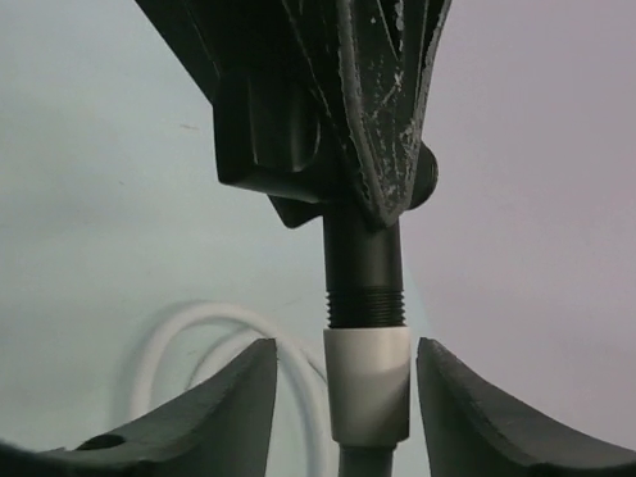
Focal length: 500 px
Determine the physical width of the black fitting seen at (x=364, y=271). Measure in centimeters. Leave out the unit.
1.9
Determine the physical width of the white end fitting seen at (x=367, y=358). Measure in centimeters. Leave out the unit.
2.0
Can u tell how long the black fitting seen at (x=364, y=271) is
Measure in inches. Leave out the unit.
1.1
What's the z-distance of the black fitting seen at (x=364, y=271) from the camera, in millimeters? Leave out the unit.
124
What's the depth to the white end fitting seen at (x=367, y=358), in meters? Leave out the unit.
0.122
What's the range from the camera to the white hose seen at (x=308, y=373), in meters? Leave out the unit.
0.492
